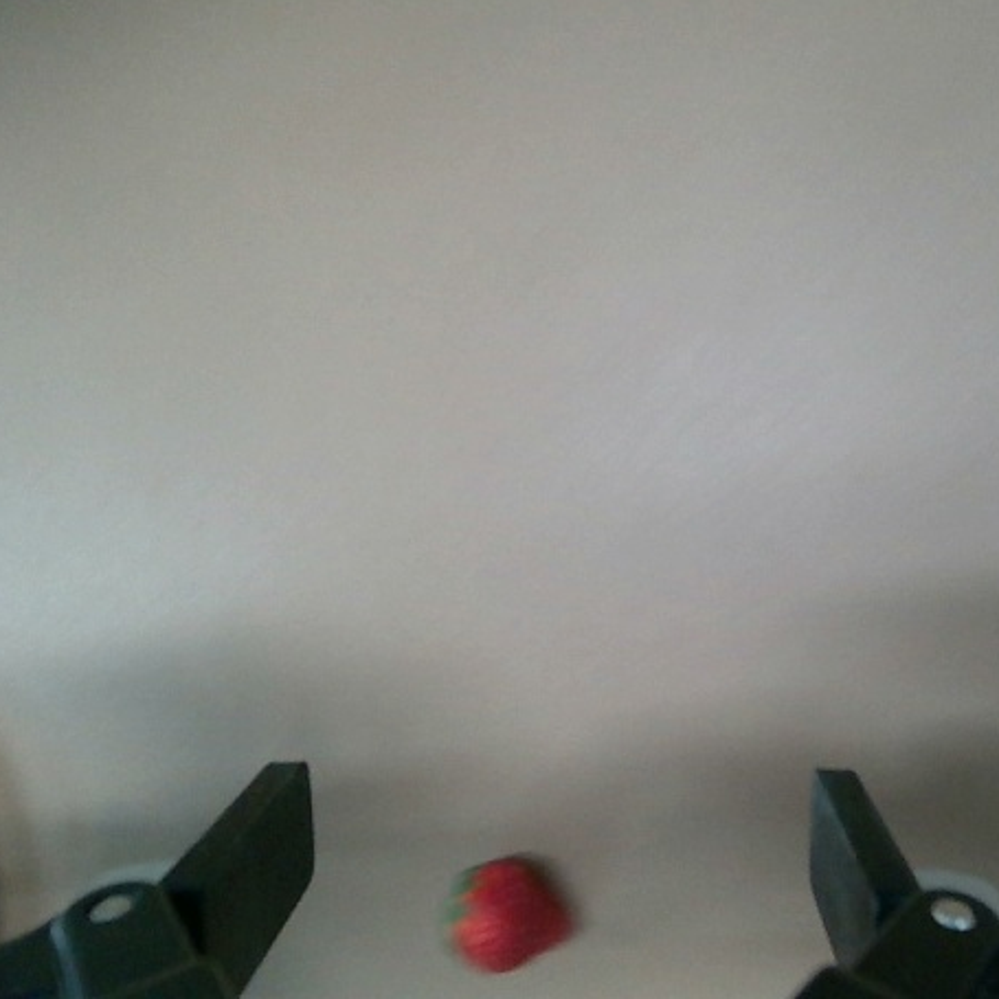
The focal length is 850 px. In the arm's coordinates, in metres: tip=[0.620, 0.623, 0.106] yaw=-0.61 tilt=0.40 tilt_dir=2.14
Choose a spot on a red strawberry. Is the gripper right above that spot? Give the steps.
Red strawberry: at (510, 916)
Going straight down, the gripper lands at: (717, 673)
Offset right in the image ≈ -0.063 m
Offset up in the image ≈ -0.079 m
Image right, in the arm's axes = (cos(yaw), sin(yaw)) = (cos(-0.61), sin(-0.61)) = (0.820, -0.573)
Image up, in the arm's axes = (-sin(yaw), cos(yaw)) = (0.573, 0.820)
Move = offset right × image right + offset up × image up = -0.063 × (0.820, -0.573) + (-0.079) × (0.573, 0.820) = (-0.097, -0.029) m
Goal = tip + move = (0.620, 0.623) + (-0.097, -0.029) = (0.523, 0.594) m
Distance to move = √((-0.097)² + (-0.029)²) = 0.101 m
Lined up (within 0.02 m)? 0.101 ≥ 0.02, so no
